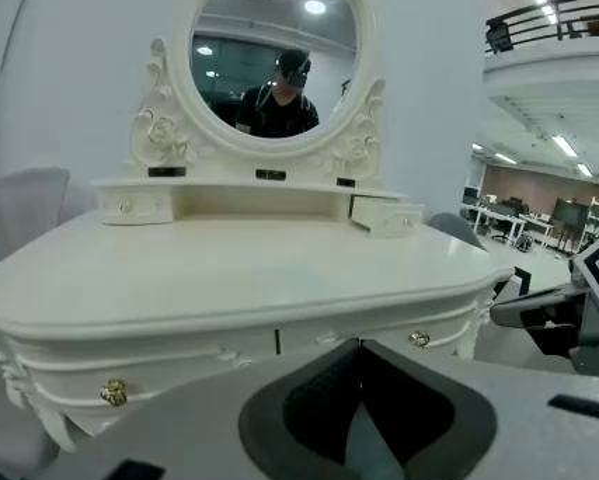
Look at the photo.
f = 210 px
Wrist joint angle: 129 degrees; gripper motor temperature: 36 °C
Hey, which is nearer the camera, pixel <309, 287> or the low riser shelf located at <260, 198>?
Answer: pixel <309, 287>
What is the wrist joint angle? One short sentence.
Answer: The wrist joint angle is 129 degrees.
8000 mm — is pixel <480, 146> closer than that to the camera? Yes or no?
Answer: Yes
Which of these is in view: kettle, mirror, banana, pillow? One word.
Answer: Mirror
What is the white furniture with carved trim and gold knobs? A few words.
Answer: A dressing table
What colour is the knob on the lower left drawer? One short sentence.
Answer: The knob is gold.
